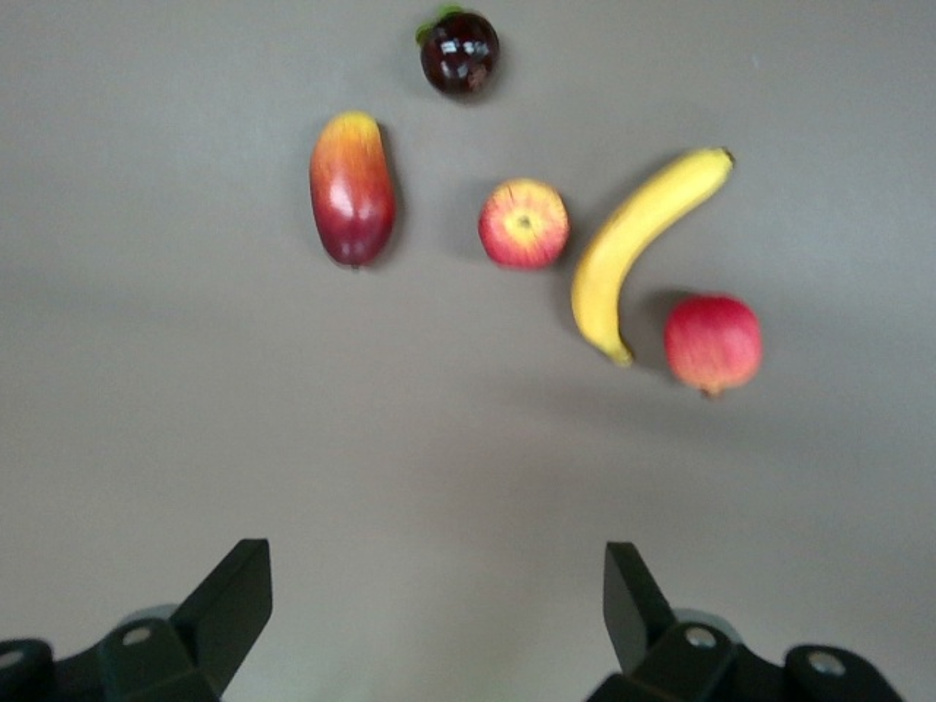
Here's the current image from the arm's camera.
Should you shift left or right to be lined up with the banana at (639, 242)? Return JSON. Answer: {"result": "right"}
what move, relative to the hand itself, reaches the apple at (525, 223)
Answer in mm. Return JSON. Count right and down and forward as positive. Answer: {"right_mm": 50, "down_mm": -140, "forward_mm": 281}
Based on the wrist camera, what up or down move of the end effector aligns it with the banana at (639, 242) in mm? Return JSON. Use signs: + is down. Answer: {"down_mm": -129}
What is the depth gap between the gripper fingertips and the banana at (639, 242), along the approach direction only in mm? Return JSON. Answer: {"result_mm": 303}
